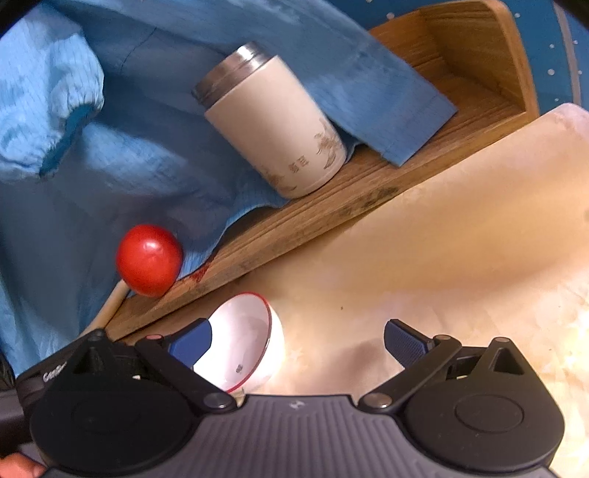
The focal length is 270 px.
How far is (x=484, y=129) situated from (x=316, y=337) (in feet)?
0.58

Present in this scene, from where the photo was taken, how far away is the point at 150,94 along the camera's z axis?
0.581 feet

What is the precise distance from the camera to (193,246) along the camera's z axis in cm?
24.7

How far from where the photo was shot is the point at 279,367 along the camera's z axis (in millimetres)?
189

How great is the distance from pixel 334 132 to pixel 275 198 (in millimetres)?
66

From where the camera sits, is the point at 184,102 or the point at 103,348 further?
the point at 184,102

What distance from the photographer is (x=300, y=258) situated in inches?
7.99

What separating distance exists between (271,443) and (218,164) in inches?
8.83

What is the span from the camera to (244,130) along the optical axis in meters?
0.16

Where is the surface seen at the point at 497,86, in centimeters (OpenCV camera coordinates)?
(12.9, -10.8, 11.3)

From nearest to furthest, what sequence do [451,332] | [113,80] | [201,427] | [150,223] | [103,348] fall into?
[201,427] → [103,348] → [451,332] → [113,80] → [150,223]

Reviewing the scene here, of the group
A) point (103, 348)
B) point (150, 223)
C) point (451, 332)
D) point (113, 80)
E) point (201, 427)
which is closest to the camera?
point (201, 427)

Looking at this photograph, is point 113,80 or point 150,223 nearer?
point 113,80

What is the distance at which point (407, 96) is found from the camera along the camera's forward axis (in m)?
0.14

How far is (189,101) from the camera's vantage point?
185mm

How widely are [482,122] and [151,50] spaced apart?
235 millimetres

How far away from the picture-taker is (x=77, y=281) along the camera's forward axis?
1.035 feet

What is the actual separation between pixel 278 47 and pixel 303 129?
0.208ft

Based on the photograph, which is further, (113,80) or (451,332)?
(113,80)

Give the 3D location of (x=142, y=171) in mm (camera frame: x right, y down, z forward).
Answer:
(-136, -73, 205)

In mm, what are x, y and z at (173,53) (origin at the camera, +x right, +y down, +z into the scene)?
(-93, -152, 149)

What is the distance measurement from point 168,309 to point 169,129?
0.559ft

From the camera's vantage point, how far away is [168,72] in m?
0.16
